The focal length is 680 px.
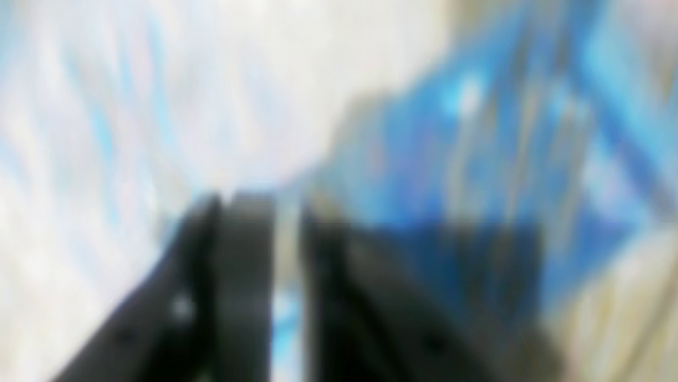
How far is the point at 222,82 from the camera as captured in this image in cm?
21.7

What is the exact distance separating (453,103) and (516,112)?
21 mm

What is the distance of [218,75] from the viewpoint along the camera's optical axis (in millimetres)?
217

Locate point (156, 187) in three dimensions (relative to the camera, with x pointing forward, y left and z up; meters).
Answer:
(0.218, 0.060, 0.001)

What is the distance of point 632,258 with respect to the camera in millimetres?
235

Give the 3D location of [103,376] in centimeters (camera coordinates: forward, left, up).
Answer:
(7.4, 2.7, -2.1)

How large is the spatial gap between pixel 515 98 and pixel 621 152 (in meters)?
0.039

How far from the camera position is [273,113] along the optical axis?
220 millimetres

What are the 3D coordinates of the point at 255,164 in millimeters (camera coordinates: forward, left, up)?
(221, 27, 8)

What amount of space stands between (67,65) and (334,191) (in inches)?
3.64

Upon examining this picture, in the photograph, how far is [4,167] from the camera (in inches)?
8.34

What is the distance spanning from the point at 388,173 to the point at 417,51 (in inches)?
1.52

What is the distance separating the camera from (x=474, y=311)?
0.234m

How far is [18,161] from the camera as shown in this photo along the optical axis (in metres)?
0.212

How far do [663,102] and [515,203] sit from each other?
0.056 metres

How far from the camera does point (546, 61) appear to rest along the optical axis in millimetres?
228

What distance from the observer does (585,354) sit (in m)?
0.236

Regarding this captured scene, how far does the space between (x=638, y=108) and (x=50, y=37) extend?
187mm
